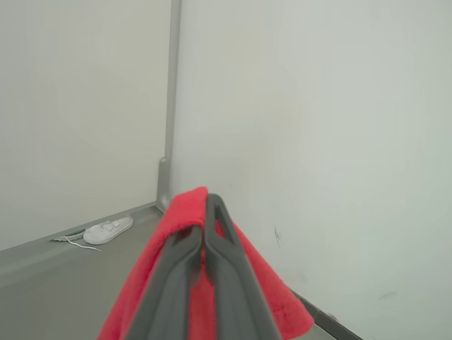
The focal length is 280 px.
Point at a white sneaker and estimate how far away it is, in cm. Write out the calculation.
Position in the image: (102, 232)
Edge pixels: (84, 239), (132, 222)
Size in pixels = sqrt((132 - 84)^2 + (239 - 222)^2) = 51 px
True size: about 16.8 cm
Distance = focal length * true size / size in pixels = 280 * 16.8 / 51 = 92.2 cm
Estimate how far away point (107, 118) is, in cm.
75.5
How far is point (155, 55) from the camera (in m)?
0.77
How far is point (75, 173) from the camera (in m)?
0.76
